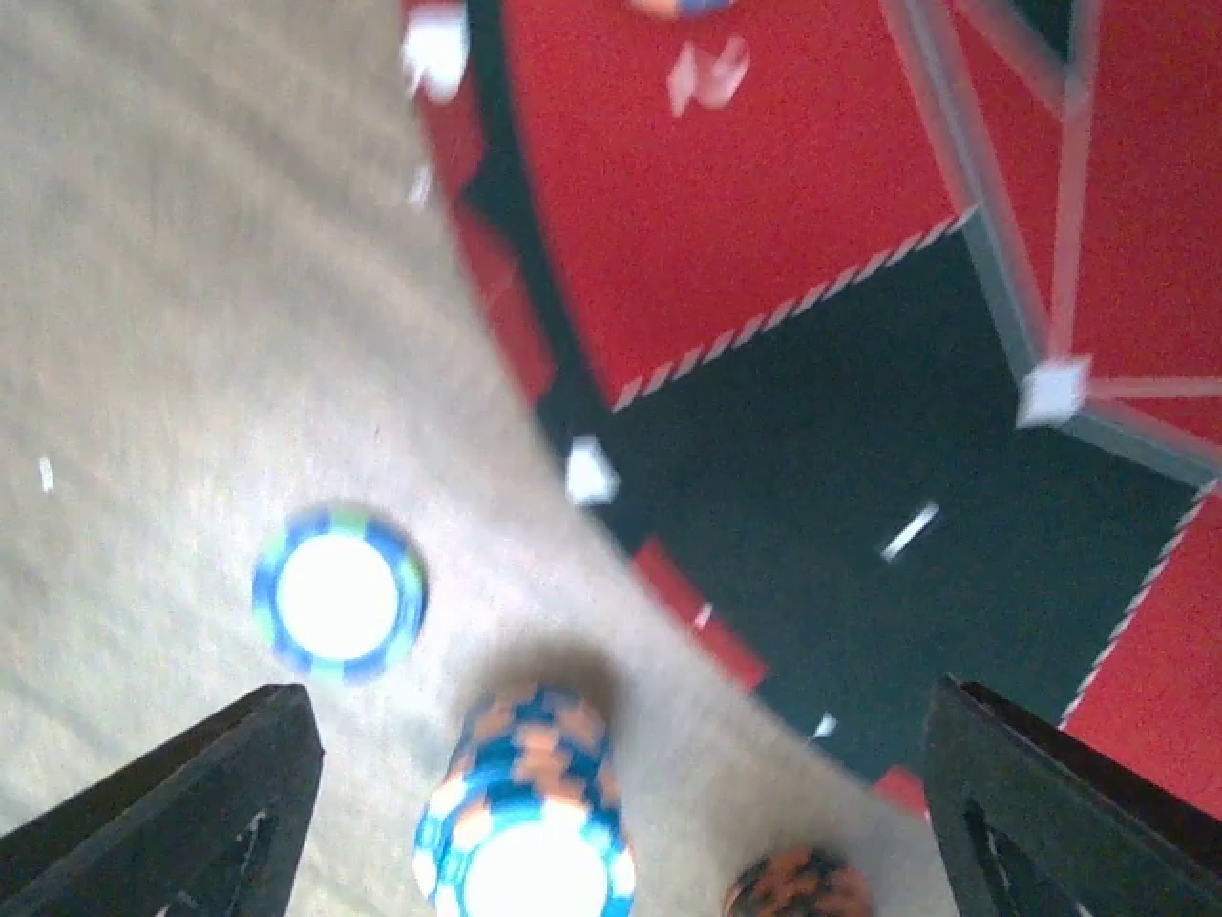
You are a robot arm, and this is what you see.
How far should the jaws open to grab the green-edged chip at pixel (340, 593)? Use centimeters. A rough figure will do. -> roughly 4 cm
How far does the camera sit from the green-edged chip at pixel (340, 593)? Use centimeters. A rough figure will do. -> roughly 17 cm
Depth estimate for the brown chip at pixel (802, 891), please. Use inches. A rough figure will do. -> roughly 7 in
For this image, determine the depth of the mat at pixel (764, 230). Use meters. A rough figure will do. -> roughly 0.16 m
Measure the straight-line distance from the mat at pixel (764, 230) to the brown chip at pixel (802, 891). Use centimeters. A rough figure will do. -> roughly 15 cm
